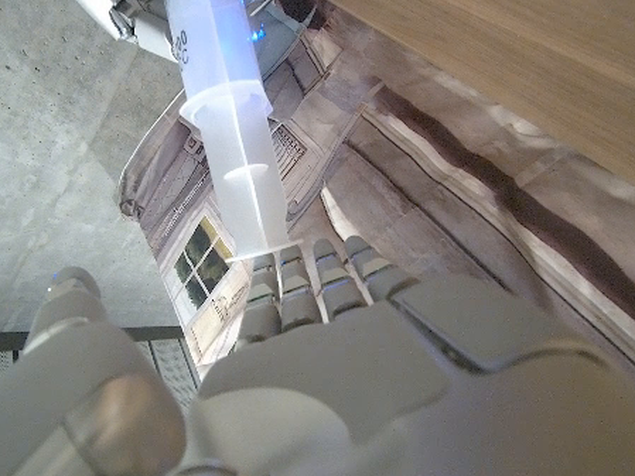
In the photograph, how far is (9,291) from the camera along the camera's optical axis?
99.9cm

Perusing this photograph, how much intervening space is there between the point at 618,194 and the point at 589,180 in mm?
33

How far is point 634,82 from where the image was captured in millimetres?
333

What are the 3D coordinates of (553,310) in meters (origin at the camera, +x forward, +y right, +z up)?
(0.464, 0.301, -0.087)

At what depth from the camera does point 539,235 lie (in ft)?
1.566

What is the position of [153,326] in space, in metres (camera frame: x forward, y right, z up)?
(1.718, -0.962, -0.479)

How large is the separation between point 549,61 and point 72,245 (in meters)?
1.333

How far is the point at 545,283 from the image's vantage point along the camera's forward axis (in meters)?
0.469

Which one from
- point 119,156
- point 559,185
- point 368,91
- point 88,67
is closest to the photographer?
point 559,185

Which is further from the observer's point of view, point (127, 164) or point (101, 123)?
point (127, 164)

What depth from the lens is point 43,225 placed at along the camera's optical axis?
3.019 feet

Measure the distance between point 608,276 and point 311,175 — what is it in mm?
482

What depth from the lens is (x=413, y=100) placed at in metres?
0.593

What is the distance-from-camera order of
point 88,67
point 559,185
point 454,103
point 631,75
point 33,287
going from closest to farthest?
point 631,75
point 559,185
point 454,103
point 88,67
point 33,287

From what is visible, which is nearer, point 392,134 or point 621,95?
point 621,95

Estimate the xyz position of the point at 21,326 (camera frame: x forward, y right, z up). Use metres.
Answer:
(1.135, -1.225, -0.340)

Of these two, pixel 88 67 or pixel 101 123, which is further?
pixel 101 123

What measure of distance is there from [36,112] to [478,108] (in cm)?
99.6

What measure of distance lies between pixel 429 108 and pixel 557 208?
235mm

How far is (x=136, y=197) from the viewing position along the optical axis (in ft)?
3.351

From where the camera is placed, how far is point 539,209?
0.485m

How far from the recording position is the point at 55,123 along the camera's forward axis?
765 mm

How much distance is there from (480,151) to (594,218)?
15.9 centimetres
